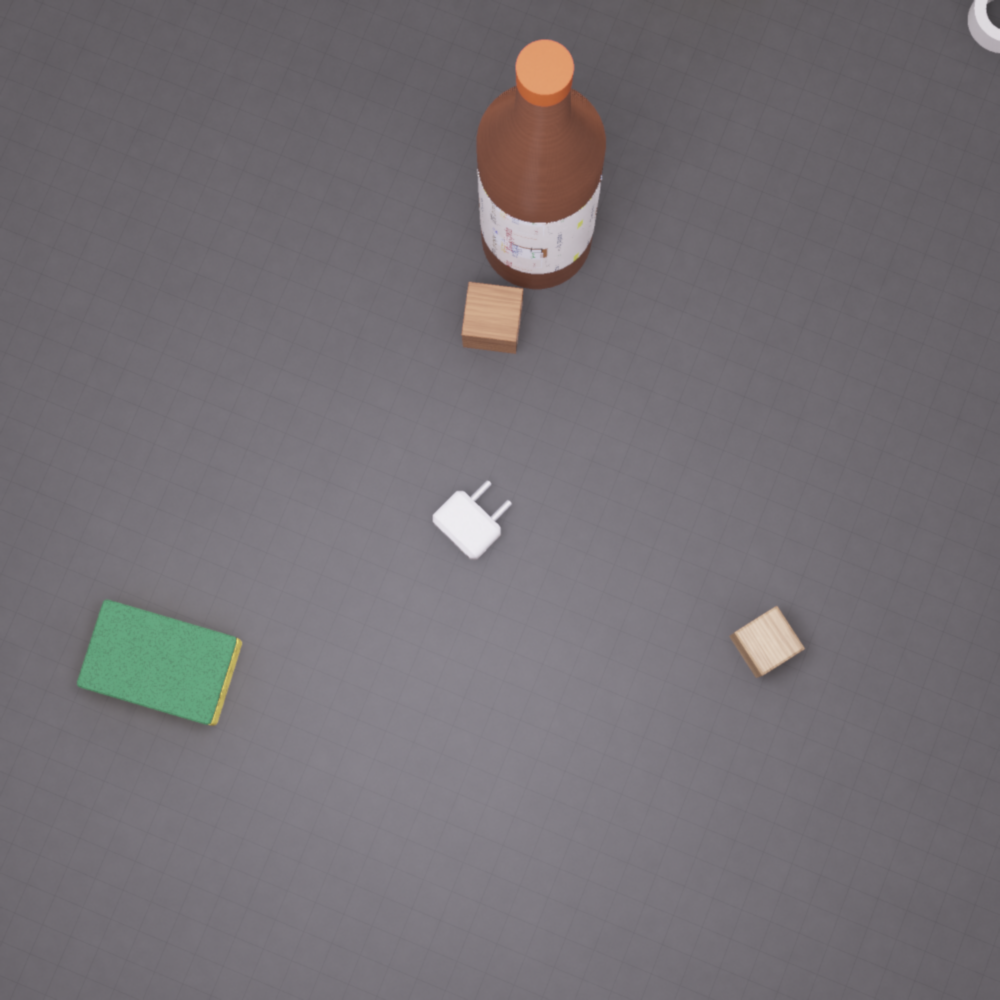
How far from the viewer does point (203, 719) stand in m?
1.17

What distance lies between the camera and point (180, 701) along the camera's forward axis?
117.6 centimetres

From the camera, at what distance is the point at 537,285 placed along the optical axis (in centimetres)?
123.5

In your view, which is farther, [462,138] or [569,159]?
[462,138]

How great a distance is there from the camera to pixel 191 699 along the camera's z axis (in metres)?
1.18

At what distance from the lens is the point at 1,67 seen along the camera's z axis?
127.0cm

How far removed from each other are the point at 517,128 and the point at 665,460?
295 mm

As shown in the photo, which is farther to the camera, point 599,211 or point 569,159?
point 599,211

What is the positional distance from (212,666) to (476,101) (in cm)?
42.9

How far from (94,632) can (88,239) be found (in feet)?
0.90

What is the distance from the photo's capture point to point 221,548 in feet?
4.00

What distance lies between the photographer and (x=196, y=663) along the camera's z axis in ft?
3.87

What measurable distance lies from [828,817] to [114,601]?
0.49 m

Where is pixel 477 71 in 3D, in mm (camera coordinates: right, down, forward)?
(-16, -298, 1268)

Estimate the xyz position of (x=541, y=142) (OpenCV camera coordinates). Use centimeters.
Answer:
(2.3, -19.9, 101.6)

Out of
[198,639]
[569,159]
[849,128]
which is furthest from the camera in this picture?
[849,128]

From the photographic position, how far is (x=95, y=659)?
1.18 meters

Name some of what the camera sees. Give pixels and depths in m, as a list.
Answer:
- bottle (539, 172): 1.037 m
